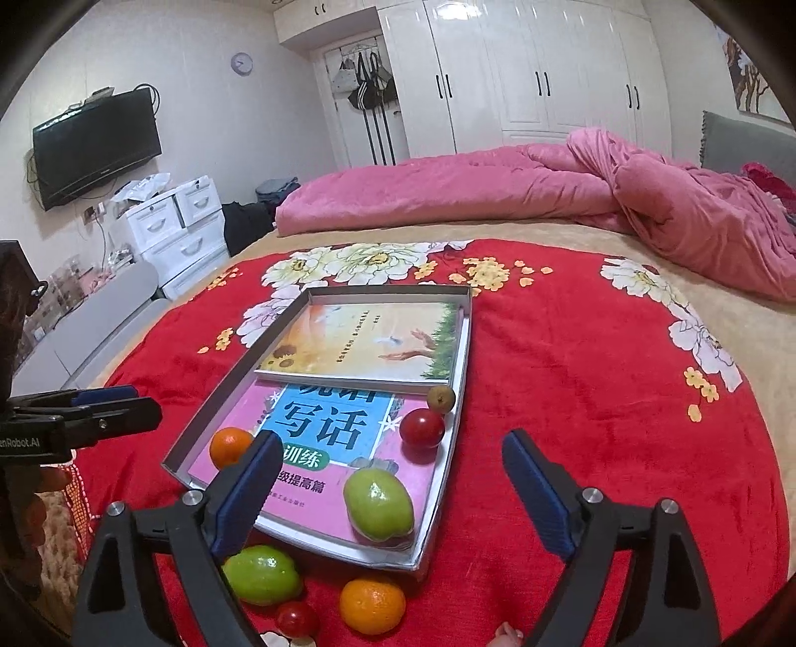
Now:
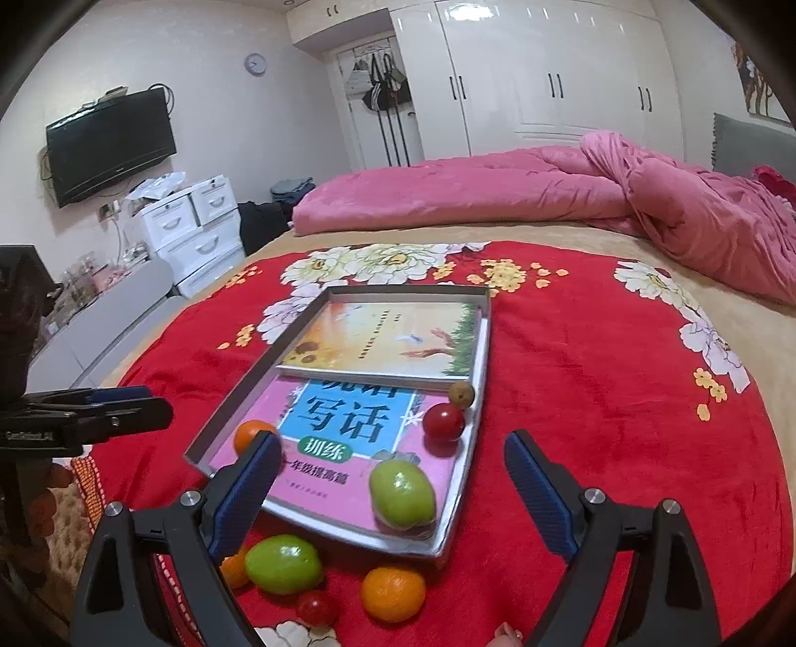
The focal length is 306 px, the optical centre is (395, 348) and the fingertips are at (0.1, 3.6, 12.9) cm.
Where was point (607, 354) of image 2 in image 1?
[594, 354]
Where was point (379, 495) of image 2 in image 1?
[354, 506]
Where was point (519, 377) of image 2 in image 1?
[501, 379]
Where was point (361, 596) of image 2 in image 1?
[339, 609]
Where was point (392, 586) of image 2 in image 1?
[369, 599]
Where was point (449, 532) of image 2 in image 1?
[427, 543]
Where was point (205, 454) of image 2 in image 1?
[183, 462]
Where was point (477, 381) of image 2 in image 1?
[457, 384]
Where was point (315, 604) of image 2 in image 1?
[294, 616]
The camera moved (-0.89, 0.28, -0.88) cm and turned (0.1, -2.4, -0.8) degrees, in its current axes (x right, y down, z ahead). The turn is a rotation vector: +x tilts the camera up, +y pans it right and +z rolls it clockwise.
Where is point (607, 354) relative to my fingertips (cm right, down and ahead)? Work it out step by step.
Match in image 1: (594, 354)
Lens distortion: too large to triangulate
Estimated depth ≈ 24.6 cm
Right of the camera ≈ 20.7 cm
Down from the camera ≈ 0.6 cm
Offset = (right, down, depth) - fingertips = (20.7, 0.6, 24.6) - (0.1, 3.6, 12.9) = (20.6, -3.0, 11.7) cm
Between the fingers? no
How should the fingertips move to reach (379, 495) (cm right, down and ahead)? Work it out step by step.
Match in image 1: (354, 506)
Lens distortion: too large to triangulate
Estimated depth ≈ 16.8 cm
Right of the camera ≈ -0.9 cm
Down from the camera ≈ 8.8 cm
Offset = (right, down, depth) - fingertips = (-0.9, 8.8, 16.8) - (0.1, 3.6, 12.9) = (-1.0, 5.2, 3.9) cm
Between the fingers? no
